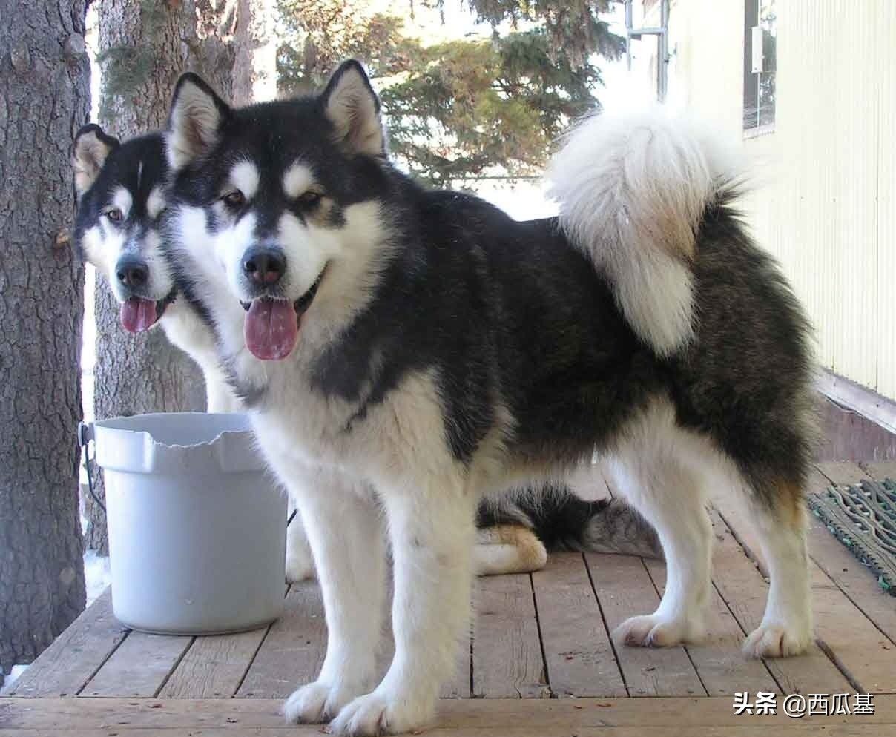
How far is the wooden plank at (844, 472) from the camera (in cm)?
491.0
